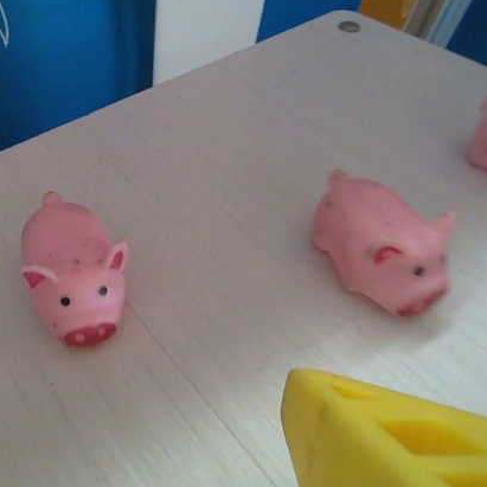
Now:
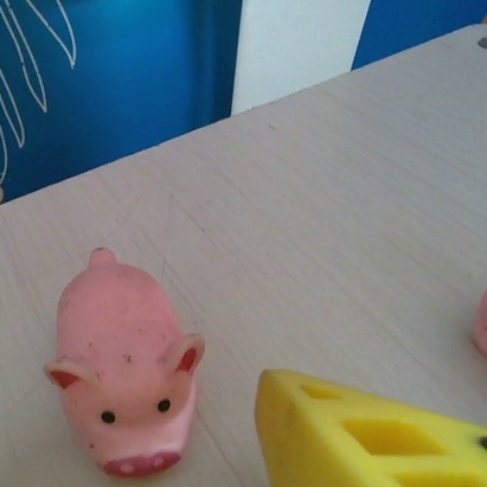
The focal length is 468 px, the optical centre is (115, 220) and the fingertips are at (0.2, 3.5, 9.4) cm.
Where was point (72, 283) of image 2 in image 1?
[32, 217]
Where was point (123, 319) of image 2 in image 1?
[71, 237]
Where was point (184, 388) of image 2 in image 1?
[116, 279]
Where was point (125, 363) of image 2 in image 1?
[75, 264]
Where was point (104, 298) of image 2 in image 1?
[56, 224]
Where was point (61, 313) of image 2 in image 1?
[24, 238]
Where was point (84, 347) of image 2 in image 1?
[45, 257]
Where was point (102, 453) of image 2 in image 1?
[62, 328]
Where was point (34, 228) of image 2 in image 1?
out of view
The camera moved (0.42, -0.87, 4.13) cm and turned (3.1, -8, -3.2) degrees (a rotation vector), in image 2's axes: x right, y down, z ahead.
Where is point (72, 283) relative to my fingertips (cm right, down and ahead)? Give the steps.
Same point in image 1: (32, 217)
Lens distortion: small
Corrected for the turn = (32, 217) rotated by (-3.1, 8, 3.2) degrees = (98, 239)
Shift in y = 239 - 283 = -44 px
Pixels from centre = 239 - 220 = 19 px
Depth = (focal length * move down - pixels from centre * move ahead) / shift = (468 * (-0.87) - 19 * 4.13) / (-44) = (-407.16 - 78.47) / (-44) = -485.63 / (-44) = 11.0 cm
Right of the camera = (x - centre x) * depth / focal length = (72 - 115) * 11.0 / 468 = -1.0 cm
Down from the camera = (y - centre y) * depth / focal length = (283 - 220) * 11.0 / 468 = 1.5 cm
Offset = (right, down, depth) - fingertips = (-1.0, 1.5, 11.0) - (0.2, 3.5, 9.4) = (-1.2, -2.0, 1.6) cm
Would the fingertips close on that exact spot? no
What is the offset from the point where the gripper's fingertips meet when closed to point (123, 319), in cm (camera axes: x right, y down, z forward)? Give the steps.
Same point in image 1: (71, 237)
Lens distortion: small
Corrected for the turn = (71, 237) rotated by (-3.1, 8, 3.2) degrees = (135, 262)
Shift in y = 262 - 319 = -57 px
Pixels from centre = 262 - 220 = 42 px
Depth = (focal length * move down - pixels from centre * move ahead) / shift = (468 * (-0.87) - 42 * 4.13) / (-57) = (-407.16 - 173.46) / (-57) = -580.62 / (-57) = 10.2 cm
Right of the camera = (x - centre x) * depth / focal length = (123 - 115) * 10.2 / 468 = 0.2 cm
Down from the camera = (y - centre y) * depth / focal length = (319 - 220) * 10.2 / 468 = 2.2 cm
Offset = (right, down, depth) - fingertips = (0.2, 2.2, 10.2) - (0.2, 3.5, 9.4) = (0.0, -1.3, 0.8) cm
Would the fingertips close on that exact spot? maybe
